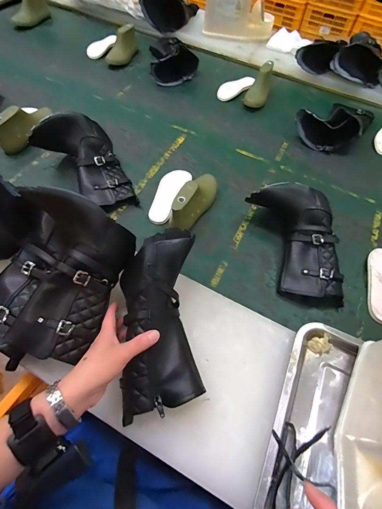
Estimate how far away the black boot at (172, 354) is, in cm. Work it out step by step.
Edges: (151, 236), (163, 416)
Physical size ≈ 25.8 cm
Apparent size = sqrt((163 - 151)^2 + (416 - 236)^2) = 180 px
Focal length ≈ 300 px
Distance from the camera = focal length * physical size / apparent size = 300 * 25.8 / 180 = 43.0 cm
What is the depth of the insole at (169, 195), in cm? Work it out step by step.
Edges: (182, 170), (152, 222)
Physical size ≈ 14.1 cm
Apparent size = sqrt((182 - 152)^2 + (222 - 170)^2) = 60 px
Distance from the camera = focal length * physical size / apparent size = 300 * 14.1 / 60 = 70.5 cm
